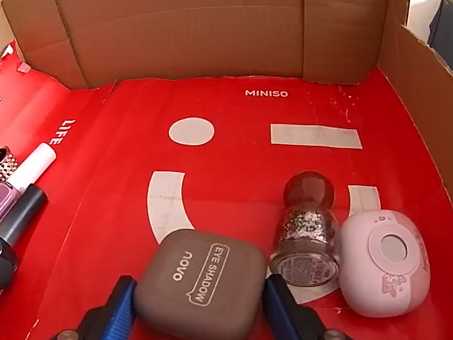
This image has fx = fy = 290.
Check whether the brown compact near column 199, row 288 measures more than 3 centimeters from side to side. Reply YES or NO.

YES.

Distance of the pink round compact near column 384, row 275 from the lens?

9.9 centimeters.

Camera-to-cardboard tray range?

17.1 centimeters.

